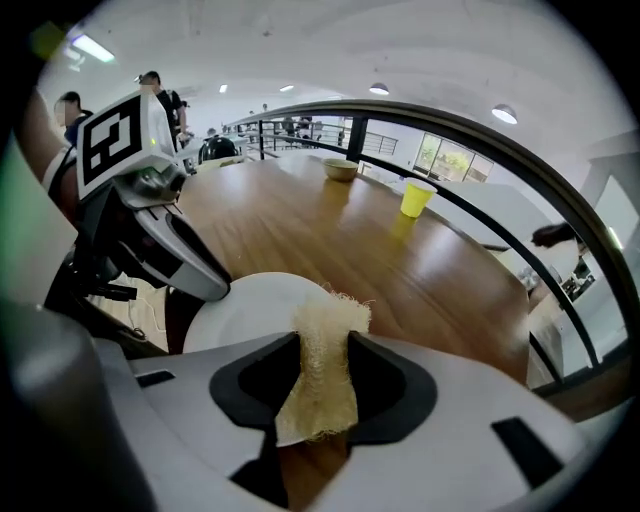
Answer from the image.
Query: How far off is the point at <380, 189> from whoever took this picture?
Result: 439 mm
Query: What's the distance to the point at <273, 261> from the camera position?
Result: 199 mm
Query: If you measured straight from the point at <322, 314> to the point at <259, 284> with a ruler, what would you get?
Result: 96 mm
